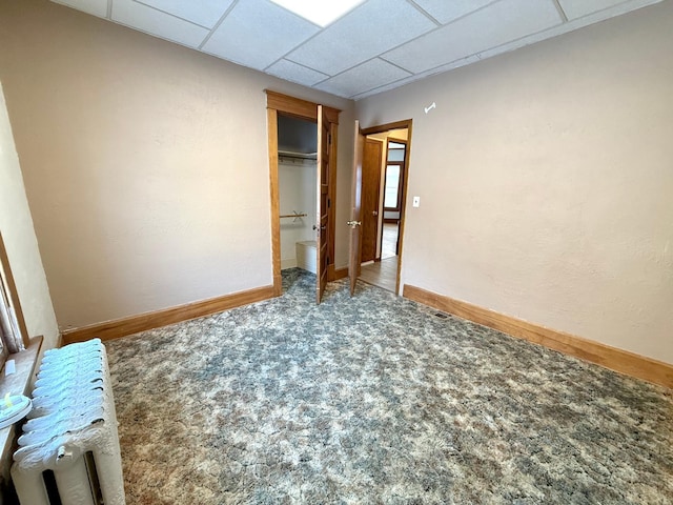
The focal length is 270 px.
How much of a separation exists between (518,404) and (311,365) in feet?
4.74

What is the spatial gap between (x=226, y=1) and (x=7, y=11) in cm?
141

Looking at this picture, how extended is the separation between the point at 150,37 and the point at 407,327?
11.4 feet

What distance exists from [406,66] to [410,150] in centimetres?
85

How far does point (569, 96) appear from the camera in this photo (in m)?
2.13

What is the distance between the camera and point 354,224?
3.46 meters

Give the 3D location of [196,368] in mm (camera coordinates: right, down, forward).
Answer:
(-1077, 892, 2053)

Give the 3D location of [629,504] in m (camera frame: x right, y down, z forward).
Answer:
(1.31, 1.12, 1.19)

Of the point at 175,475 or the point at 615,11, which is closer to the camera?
the point at 175,475

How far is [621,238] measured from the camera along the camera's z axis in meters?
2.02

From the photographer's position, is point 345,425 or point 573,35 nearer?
point 345,425

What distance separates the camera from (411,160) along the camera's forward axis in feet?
10.5

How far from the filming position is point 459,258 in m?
2.96

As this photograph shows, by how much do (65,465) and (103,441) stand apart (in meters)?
0.10

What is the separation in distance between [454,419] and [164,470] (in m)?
1.60

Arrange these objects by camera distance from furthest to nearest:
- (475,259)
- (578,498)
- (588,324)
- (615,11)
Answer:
(475,259) → (588,324) → (615,11) → (578,498)

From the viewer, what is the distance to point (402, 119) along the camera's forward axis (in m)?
3.27

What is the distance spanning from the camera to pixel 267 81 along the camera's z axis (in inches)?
115

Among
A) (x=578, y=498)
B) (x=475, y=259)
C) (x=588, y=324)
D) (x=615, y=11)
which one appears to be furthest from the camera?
(x=475, y=259)

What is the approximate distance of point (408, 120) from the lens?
3.19 m

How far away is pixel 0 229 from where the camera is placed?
4.32 feet

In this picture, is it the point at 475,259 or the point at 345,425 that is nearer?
the point at 345,425

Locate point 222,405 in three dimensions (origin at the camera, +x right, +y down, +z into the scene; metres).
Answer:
(-0.73, 0.98, 1.71)
